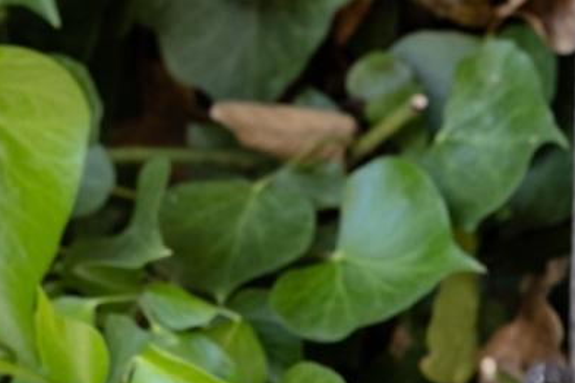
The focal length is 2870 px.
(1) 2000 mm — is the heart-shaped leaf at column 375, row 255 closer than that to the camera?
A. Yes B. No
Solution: A
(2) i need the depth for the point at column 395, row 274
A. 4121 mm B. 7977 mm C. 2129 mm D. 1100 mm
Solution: D
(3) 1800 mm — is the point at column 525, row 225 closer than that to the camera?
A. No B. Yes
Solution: B
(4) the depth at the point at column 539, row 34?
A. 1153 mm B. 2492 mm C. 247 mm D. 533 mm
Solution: A
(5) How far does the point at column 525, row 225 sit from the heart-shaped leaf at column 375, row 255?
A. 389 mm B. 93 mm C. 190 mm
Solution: B
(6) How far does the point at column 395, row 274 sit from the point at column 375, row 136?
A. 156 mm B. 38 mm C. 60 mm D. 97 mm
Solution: D
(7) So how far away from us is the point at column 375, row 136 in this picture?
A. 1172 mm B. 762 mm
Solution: A
